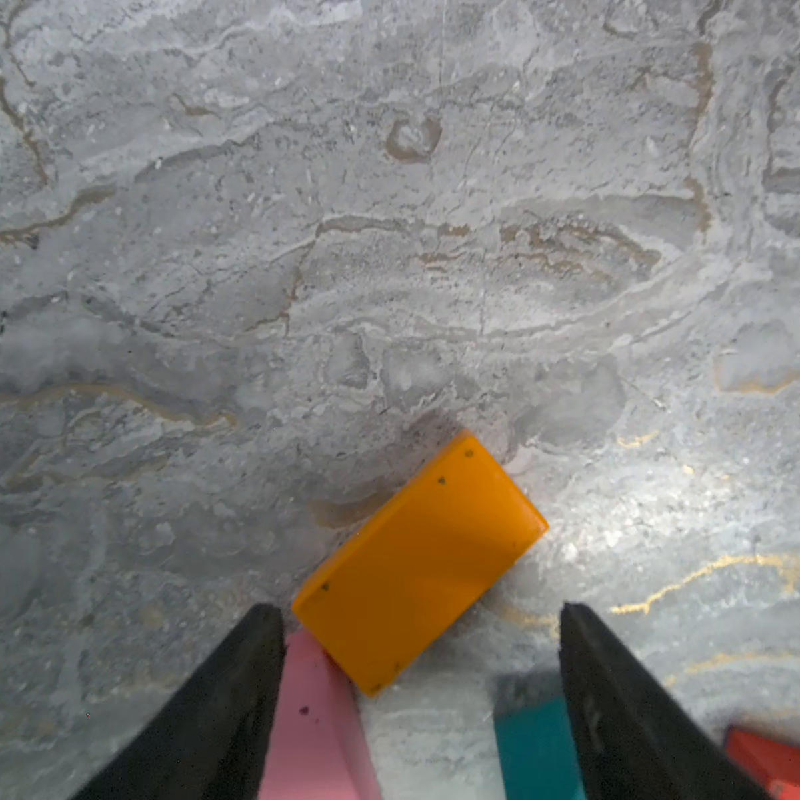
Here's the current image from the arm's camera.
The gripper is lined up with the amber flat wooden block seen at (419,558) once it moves 0.001 metres left and 0.005 metres up.
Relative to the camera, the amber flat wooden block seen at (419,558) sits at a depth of 0.105 metres.
